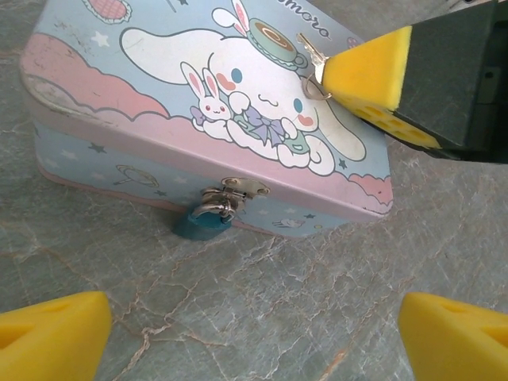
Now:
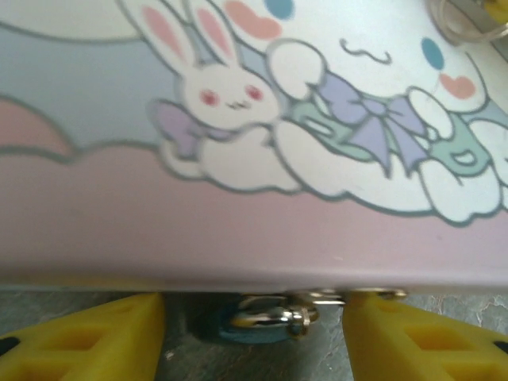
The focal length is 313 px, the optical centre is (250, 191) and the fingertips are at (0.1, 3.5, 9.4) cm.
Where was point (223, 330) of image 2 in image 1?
[191, 218]
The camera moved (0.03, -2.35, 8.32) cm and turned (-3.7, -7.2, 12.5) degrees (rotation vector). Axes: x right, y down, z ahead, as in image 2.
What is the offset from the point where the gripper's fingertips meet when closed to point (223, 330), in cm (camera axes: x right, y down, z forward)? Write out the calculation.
In image 1: (191, 218)
Lens distortion: small
With the camera's turn undone = (191, 218) rotated by (3.7, 7.2, -12.5) degrees = (236, 205)
Parallax in y = 205 - 330 = -125 px
Pixels from centre = 205 - 191 = 14 px
Depth = (focal length · move down - pixels from centre · move ahead) / parallax = (313 · (-2.35) - 14 · 8.32) / (-125) = (-735.55 - 116.48) / (-125) = -852.03 / (-125) = 6.8 cm
Right of the camera = (x - centre x) · depth / focal length = (223 - 250) · 6.8 / 313 = -0.6 cm
Down from the camera = (y - centre y) · depth / focal length = (330 - 191) · 6.8 / 313 = 3.0 cm
Offset = (right, down, depth) - fingertips = (-0.6, 3.0, 6.8) - (0.1, 3.5, 9.4) = (-0.7, -0.5, -2.6) cm
Between the fingers? maybe
